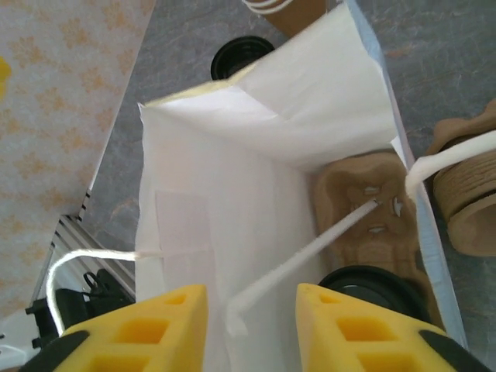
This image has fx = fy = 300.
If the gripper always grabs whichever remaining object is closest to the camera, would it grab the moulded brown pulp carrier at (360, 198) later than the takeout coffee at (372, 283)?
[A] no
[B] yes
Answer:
B
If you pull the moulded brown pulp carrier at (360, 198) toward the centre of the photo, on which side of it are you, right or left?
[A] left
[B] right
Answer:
A
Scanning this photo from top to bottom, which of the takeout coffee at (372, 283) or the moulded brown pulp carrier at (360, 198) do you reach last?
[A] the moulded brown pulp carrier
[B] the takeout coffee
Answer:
B
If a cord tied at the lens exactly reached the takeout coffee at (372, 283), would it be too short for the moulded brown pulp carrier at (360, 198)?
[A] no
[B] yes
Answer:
B
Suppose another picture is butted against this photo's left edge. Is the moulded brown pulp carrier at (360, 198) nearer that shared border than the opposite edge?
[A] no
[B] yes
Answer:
A
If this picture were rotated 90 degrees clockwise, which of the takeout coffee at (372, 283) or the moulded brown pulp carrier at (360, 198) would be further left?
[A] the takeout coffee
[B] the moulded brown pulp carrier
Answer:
A
